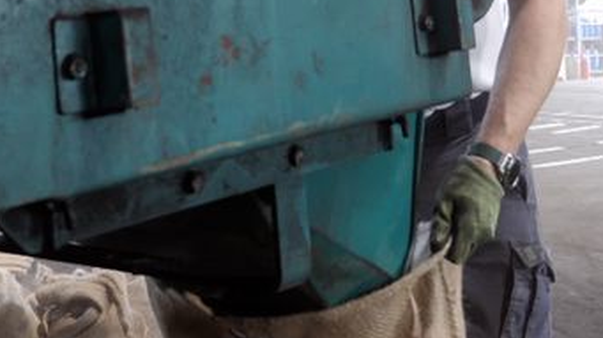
[request] What is the distance between the camera and the work glove, in centimeters? Use a full sentence.
[reply] From where the picture was taken, the work glove is about 223 cm away.
